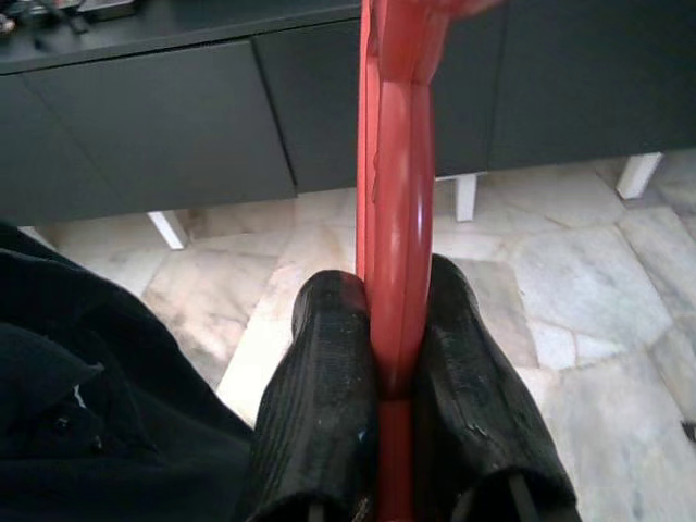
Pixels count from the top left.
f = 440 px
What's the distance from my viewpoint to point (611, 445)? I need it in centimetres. 74.6
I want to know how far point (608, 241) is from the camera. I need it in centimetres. 99.9
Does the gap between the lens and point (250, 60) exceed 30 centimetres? yes
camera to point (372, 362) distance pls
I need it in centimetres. 6.6
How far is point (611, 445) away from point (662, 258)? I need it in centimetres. 44.4
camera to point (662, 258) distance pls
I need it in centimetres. 95.5
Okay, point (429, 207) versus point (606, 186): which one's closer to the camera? point (429, 207)
